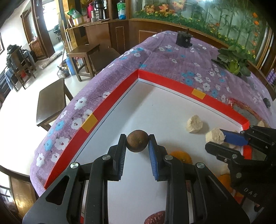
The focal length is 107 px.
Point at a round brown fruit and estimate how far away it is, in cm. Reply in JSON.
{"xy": [137, 143], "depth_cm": 10.6}
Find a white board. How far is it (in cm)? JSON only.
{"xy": [172, 106], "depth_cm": 17.3}
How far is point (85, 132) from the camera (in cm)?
13.3
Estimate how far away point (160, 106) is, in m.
0.174
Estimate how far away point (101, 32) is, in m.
1.008
